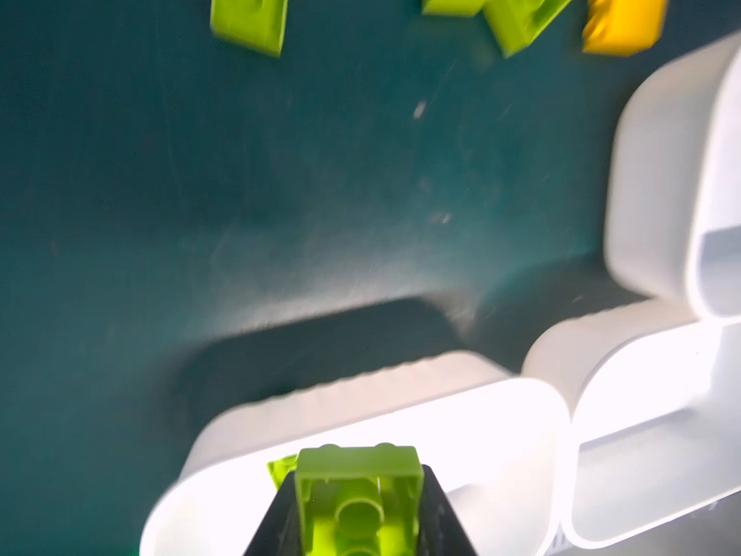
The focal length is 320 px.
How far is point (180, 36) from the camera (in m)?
0.15
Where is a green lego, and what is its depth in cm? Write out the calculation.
Location: (359, 487)
Endpoints: (297, 499), (420, 499)
Apparent span = 420 - 297 = 123 px
Actual span ~ 3.0 cm
Depth = focal length * actual span / apparent span = 320 * 3.0 / 123 = 7.8 cm
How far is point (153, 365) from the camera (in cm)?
19.0
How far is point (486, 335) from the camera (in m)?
0.24
